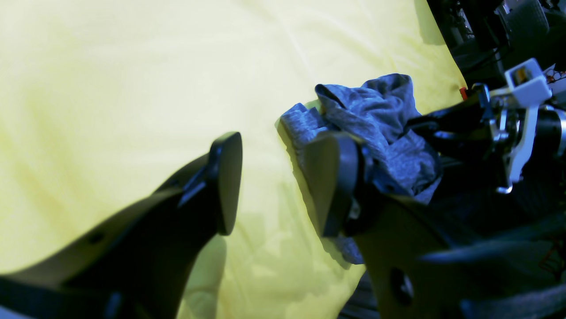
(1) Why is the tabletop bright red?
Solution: It isn't red; it's pale yellow.
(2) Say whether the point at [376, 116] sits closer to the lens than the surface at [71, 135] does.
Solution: No
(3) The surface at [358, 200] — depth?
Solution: 8.6 cm, roughly.
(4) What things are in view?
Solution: A pale yellow surface, a crumpled piece of cloth, black gripper fingers, and another robot arm with a gripper.
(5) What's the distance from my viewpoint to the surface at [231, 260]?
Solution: Around 19.3 cm.
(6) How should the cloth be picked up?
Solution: Pinch a raised fold gently and lift slowly so it doesn't slip or snag.
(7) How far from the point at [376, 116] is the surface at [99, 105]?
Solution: approx 27.2 cm
